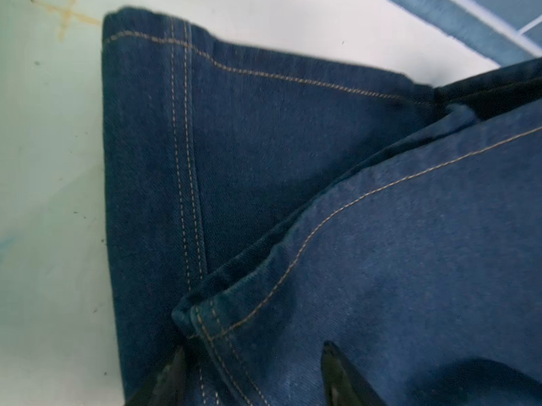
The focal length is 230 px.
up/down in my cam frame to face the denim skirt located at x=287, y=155 up
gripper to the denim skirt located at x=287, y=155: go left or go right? right
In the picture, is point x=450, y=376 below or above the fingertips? below
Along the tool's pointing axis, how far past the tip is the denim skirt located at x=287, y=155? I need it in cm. 7.3cm
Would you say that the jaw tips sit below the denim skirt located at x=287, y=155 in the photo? yes
